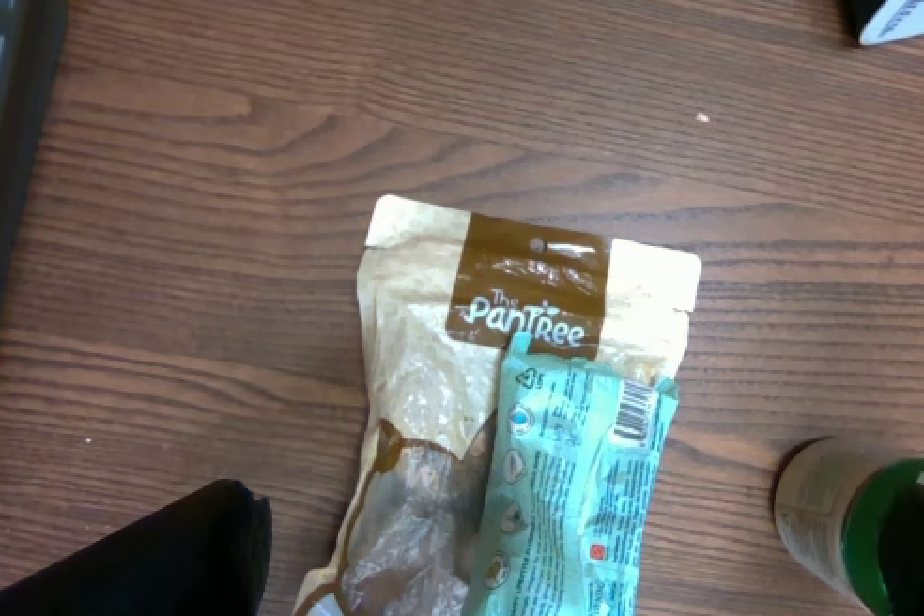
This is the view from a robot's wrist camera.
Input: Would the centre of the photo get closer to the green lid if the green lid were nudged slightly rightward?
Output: no
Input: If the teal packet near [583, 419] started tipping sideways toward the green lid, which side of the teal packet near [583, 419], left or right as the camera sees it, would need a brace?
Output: right
